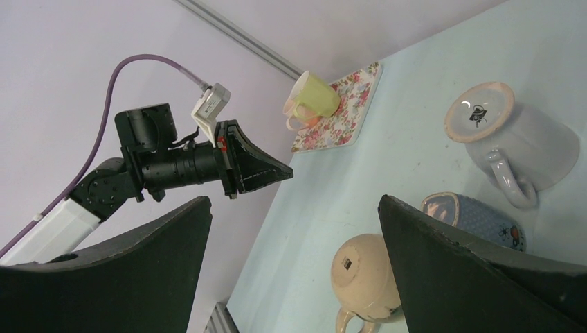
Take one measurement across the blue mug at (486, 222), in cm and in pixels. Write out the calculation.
Actual size: about 9.5 cm
Opposite edges: (426, 197), (524, 238)
Apparent size = sqrt((524 - 426)^2 + (238 - 197)^2) = 106 px
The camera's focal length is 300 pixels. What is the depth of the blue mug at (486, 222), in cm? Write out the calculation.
Distance = focal length * actual size / apparent size = 300 * 9.5 / 106 = 26.9 cm
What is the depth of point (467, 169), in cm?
37.2
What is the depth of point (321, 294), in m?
0.498
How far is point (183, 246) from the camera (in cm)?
11.3
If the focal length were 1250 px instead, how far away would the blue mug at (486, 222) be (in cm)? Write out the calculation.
Distance = focal length * actual size / apparent size = 1250 * 9.5 / 106 = 112.0 cm
